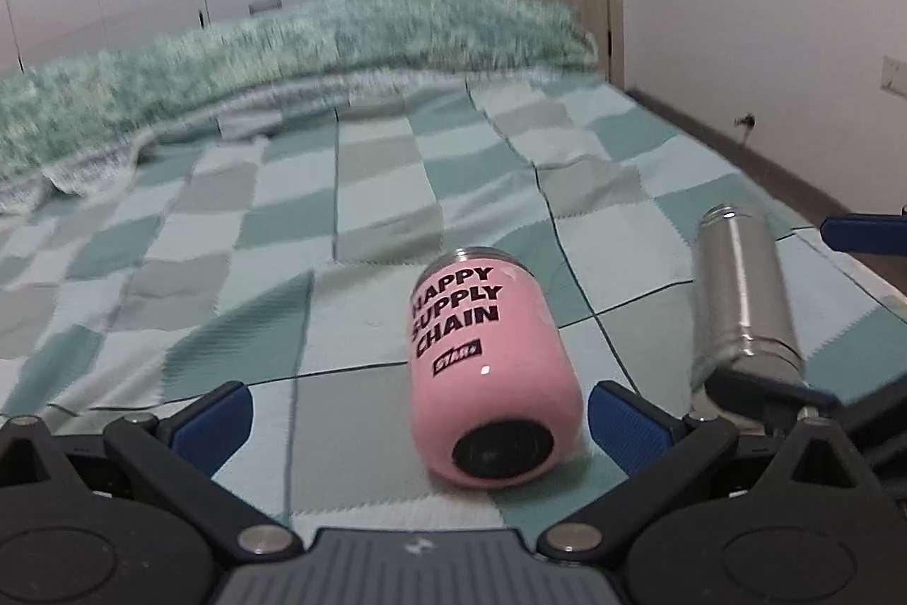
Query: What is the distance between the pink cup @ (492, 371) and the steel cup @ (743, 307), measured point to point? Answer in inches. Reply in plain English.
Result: The 3D distance between the pink cup @ (492, 371) and the steel cup @ (743, 307) comes to 5.7 inches.
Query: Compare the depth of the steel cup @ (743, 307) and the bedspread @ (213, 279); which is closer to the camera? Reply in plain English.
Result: Comparing the steel cup @ (743, 307) and the bedspread @ (213, 279), the smaller distance from the camera belongs to the steel cup.
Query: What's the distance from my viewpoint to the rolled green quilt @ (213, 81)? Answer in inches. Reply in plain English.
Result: The z-distance from the camera to the rolled green quilt @ (213, 81) is 30.3 inches.
